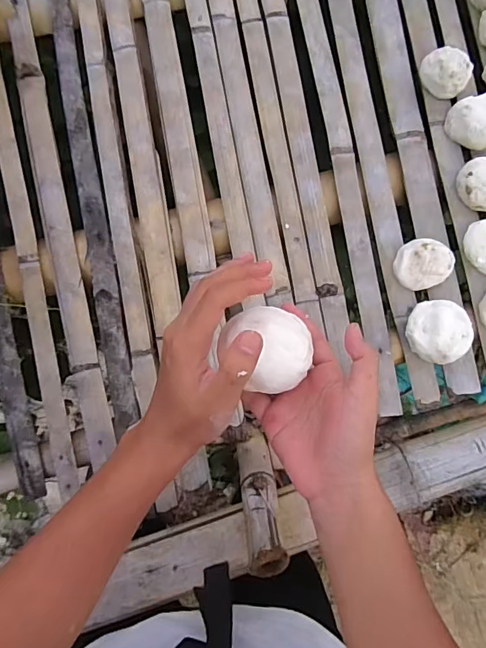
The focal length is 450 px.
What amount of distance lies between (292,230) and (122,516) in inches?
18.15

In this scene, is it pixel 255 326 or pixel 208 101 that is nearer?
pixel 255 326

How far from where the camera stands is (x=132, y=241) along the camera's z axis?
26.58 inches

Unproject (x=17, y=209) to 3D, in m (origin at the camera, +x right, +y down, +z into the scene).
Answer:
(-0.327, -0.171, 0.667)

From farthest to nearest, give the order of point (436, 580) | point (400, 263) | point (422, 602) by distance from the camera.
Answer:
point (436, 580), point (400, 263), point (422, 602)

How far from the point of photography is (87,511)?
341 mm

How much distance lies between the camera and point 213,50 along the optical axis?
2.266 feet

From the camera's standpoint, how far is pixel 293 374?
0.37m

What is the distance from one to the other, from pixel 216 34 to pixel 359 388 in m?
0.63

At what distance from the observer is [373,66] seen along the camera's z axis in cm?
68.7

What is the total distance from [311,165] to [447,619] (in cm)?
116.1

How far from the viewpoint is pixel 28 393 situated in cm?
66.5

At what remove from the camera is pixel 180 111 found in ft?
2.25

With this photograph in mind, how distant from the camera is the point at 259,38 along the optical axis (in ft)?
2.27

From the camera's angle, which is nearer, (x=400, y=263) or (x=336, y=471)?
(x=336, y=471)

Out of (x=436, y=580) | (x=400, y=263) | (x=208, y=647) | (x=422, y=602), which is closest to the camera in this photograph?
(x=422, y=602)

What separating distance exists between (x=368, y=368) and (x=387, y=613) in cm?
17.3

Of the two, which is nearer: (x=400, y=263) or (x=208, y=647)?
(x=208, y=647)

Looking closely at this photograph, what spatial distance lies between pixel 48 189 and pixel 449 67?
63.2 cm

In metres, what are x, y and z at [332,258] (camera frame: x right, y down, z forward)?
(0.137, -0.102, 0.670)

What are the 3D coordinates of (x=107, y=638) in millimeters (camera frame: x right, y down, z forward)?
(-161, 374, 584)

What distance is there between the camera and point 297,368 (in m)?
0.37

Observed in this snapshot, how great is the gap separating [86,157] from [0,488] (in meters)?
0.49
